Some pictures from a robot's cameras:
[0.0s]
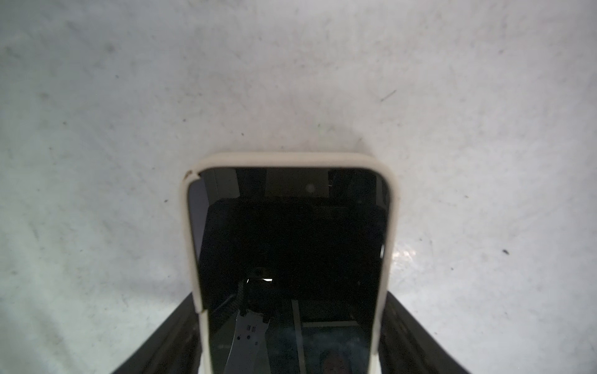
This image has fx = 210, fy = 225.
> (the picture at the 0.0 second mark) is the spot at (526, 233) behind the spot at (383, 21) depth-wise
yes
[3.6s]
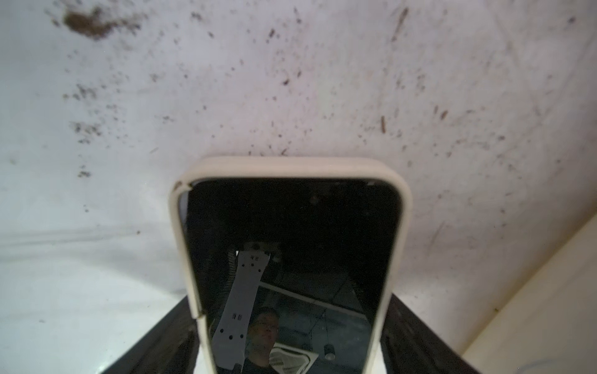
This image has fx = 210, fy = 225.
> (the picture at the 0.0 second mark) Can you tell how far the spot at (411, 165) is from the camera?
around 3.1 inches
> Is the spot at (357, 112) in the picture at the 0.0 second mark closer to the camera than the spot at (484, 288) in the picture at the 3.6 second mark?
yes
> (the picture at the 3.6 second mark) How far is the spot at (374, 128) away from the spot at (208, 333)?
around 3.8 inches
